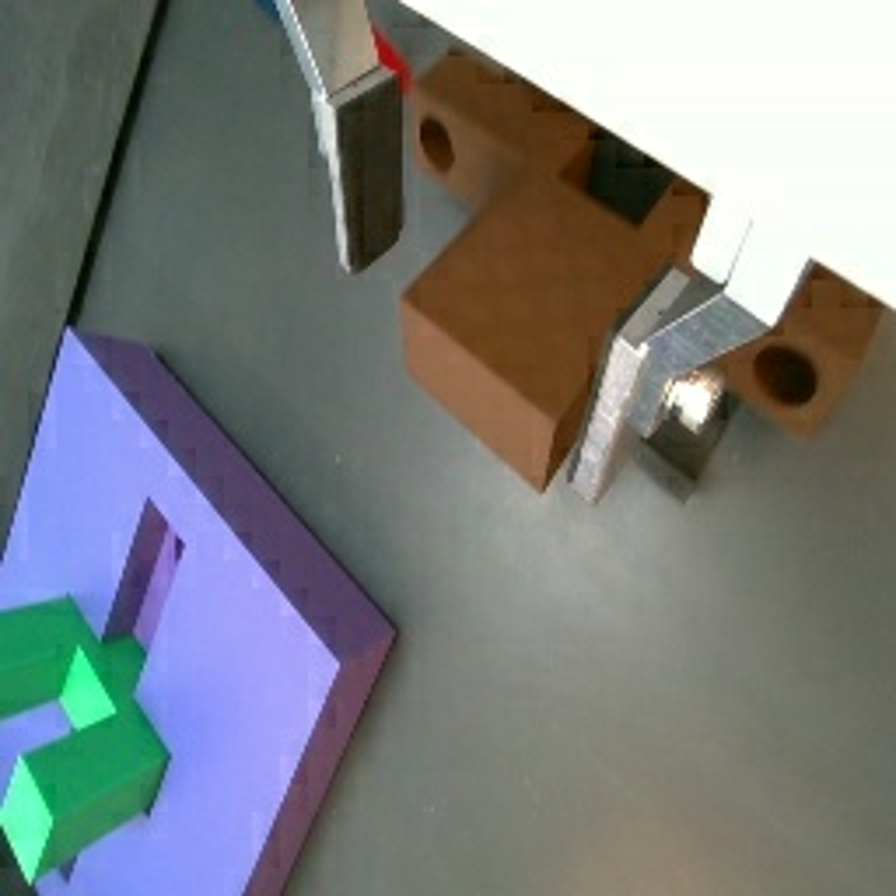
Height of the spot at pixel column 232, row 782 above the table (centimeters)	5
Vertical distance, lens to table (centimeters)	25
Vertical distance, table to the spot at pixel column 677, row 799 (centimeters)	0
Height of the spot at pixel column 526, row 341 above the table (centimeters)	9
